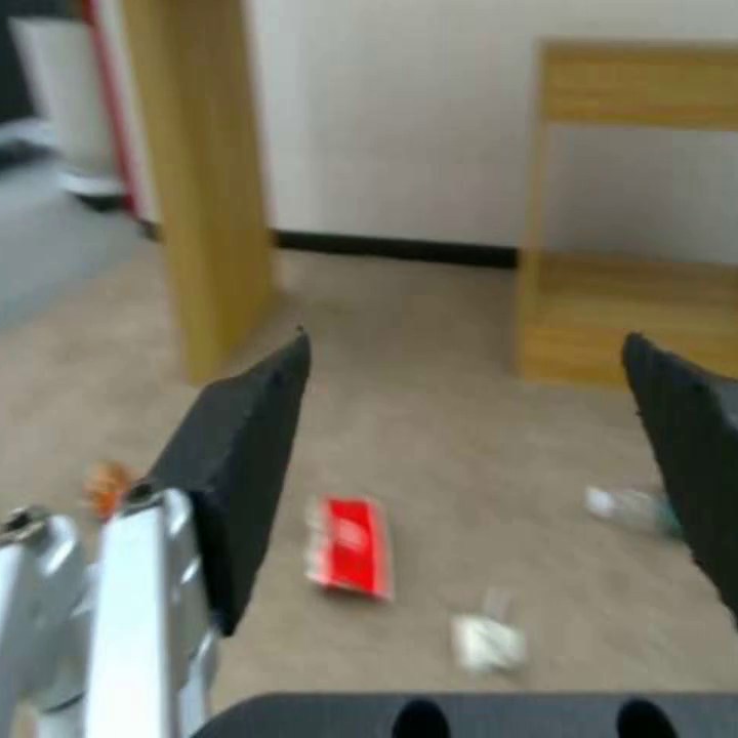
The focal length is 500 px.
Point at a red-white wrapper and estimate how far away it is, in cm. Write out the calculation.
Location: (351, 535)
Opposite edges: (349, 499), (349, 590)
Apparent size = 590 - 499 = 91 px
Real size ≈ 12.0 cm
Depth = focal length × real size / apparent size = 500 × 12.0 / 91 = 65.9 cm
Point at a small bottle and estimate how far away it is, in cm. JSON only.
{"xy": [630, 505], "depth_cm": 73.3}
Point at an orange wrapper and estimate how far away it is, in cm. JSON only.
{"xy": [108, 482], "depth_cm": 75.3}
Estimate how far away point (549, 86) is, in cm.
83.6
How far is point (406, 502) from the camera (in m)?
0.785
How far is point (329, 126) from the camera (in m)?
1.404
